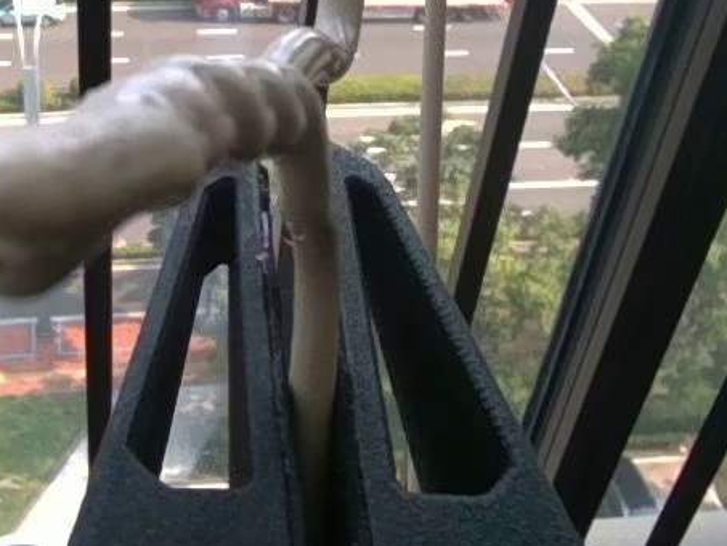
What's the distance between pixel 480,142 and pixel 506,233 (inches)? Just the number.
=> 3.7
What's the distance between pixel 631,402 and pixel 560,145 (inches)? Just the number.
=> 9.1
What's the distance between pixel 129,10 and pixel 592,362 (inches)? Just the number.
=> 16.4
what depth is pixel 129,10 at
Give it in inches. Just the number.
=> 20.2
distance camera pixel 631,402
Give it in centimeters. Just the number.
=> 80.0
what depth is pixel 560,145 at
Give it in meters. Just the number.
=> 0.664
